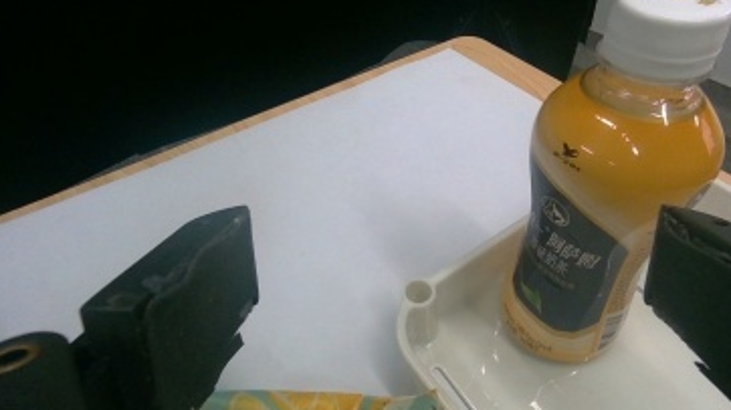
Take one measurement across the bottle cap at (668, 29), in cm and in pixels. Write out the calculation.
Actual size: about 3.1 cm
Edge pixels: (610, 10), (721, 47)
Size in pixels = sqrt((721 - 610)^2 + (47 - 10)^2) = 117 px
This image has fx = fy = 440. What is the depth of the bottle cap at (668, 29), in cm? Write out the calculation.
Depth = focal length * actual size / size in pixels = 440 * 3.1 / 117 = 11.7 cm
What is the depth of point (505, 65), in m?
0.437
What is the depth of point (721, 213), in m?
0.257
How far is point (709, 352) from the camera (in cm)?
7.5
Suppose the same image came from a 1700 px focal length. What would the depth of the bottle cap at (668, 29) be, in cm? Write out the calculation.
Depth = focal length * actual size / size in pixels = 1700 * 3.1 / 117 = 45.0 cm
